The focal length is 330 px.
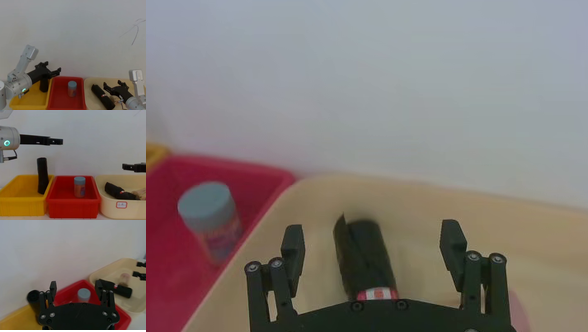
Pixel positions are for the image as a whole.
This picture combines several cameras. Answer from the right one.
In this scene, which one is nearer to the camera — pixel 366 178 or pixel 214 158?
pixel 366 178

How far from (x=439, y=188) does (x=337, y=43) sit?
165 mm

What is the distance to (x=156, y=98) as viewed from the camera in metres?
0.37

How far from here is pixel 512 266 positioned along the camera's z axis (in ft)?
1.07

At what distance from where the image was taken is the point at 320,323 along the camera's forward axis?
0.354 feet

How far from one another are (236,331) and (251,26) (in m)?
0.27

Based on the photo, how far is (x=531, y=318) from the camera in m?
0.29

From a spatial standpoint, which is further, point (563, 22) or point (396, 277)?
point (396, 277)

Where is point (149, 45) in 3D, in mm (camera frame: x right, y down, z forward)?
(-227, -126, 332)

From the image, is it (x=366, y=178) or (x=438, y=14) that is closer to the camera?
(x=438, y=14)

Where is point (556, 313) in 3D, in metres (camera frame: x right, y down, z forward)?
(0.173, 0.135, 0.295)

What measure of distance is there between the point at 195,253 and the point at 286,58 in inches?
9.35

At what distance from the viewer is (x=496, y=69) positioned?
9.75 inches

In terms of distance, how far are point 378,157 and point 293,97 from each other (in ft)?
0.34

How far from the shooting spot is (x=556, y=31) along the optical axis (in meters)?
0.22

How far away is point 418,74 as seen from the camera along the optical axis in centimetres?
26.9

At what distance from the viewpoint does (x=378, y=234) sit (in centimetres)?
33.3
